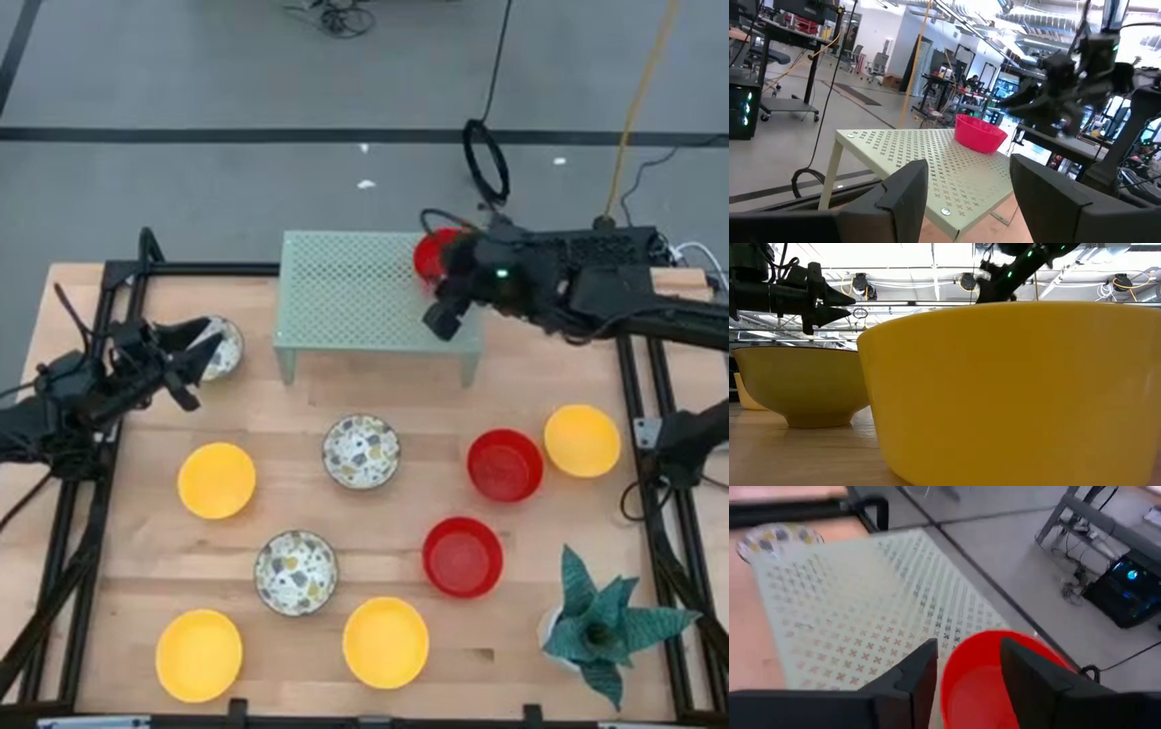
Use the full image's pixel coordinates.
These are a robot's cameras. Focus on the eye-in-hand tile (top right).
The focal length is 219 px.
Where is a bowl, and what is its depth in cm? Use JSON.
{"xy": [980, 131], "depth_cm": 42.3}
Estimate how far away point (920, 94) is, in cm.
499.8
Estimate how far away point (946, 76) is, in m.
4.365
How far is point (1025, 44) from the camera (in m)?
4.468
